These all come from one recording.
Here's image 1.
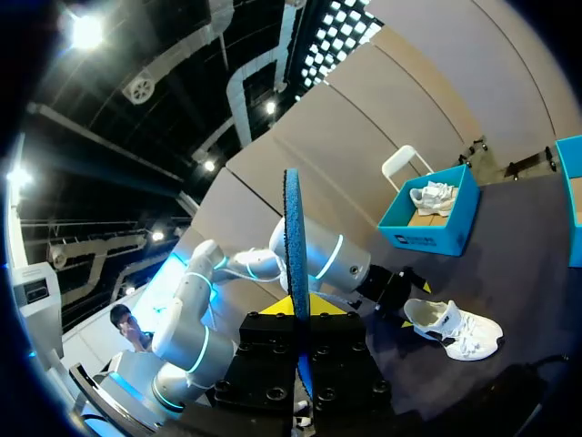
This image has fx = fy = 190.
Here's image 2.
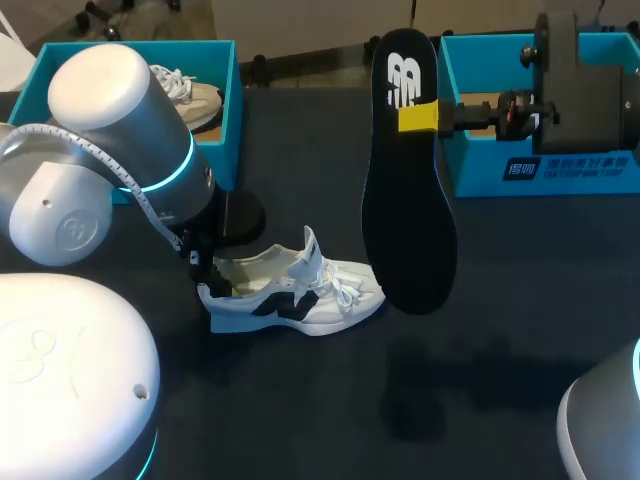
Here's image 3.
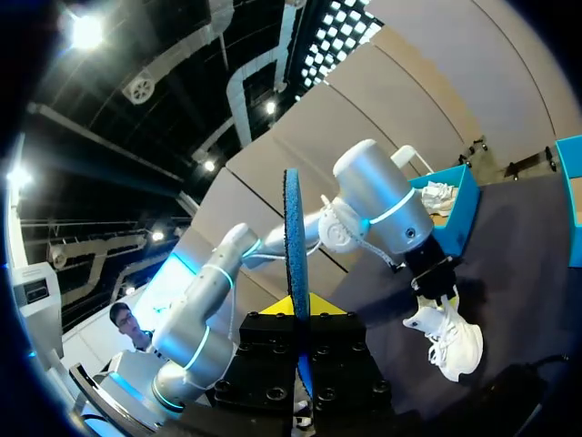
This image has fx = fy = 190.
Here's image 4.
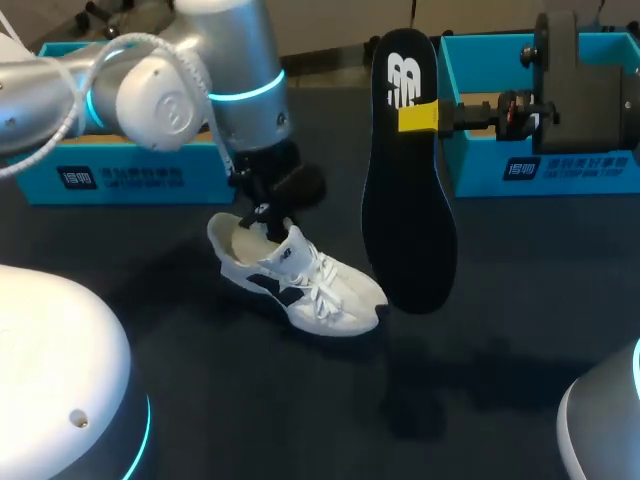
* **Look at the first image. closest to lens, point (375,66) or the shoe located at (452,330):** The shoe located at (452,330)
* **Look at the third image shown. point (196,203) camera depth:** 5.53 m
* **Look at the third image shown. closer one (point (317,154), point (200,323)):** Point (200,323)
